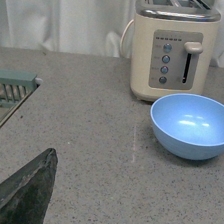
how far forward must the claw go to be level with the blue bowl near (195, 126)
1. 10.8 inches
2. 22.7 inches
1
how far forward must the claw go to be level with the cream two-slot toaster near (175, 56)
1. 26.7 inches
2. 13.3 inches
2
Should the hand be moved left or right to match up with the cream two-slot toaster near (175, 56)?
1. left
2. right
2
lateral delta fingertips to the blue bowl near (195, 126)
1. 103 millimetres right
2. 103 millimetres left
1
